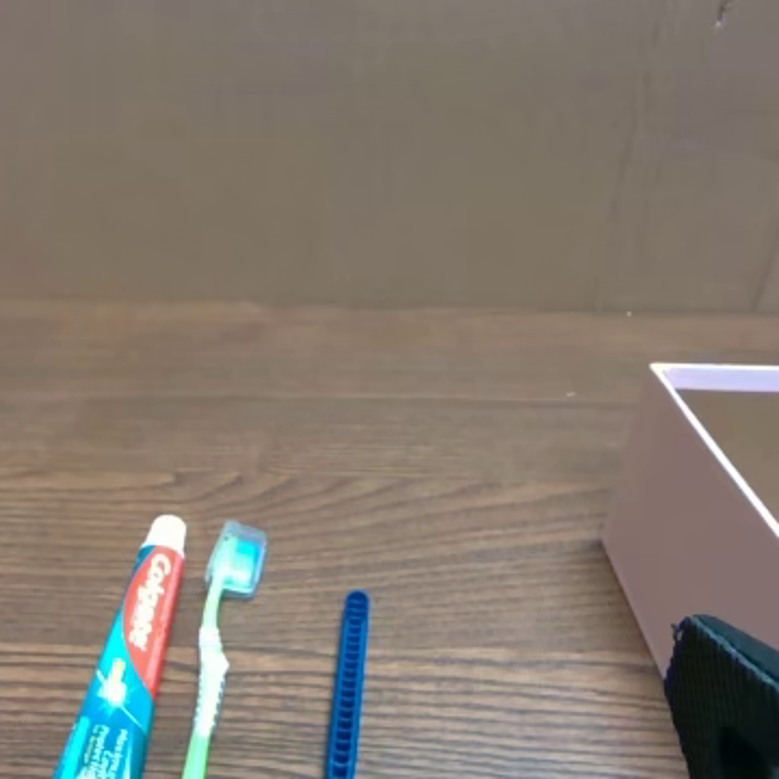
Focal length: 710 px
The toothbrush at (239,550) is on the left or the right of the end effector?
Left.
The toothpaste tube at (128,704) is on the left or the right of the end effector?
Left.
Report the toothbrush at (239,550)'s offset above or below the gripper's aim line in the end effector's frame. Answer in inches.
5.6 in down.
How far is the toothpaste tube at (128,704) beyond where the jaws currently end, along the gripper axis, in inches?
4.3 in.
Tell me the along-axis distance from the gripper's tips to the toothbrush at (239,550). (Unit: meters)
0.196 m.
